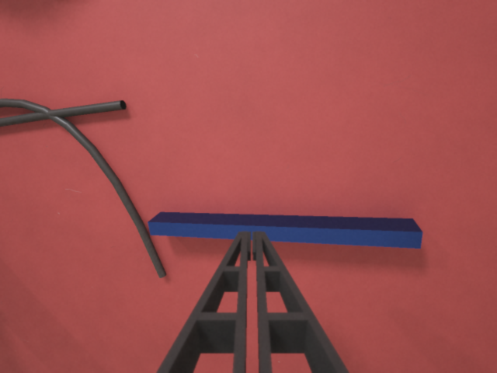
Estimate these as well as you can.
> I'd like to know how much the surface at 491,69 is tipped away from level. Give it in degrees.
0 deg
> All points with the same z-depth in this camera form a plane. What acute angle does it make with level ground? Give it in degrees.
24 deg
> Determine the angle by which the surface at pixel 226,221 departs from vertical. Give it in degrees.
1 deg
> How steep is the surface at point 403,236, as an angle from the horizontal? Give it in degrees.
0 deg
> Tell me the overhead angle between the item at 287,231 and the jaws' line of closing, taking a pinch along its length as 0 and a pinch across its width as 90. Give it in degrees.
4 deg
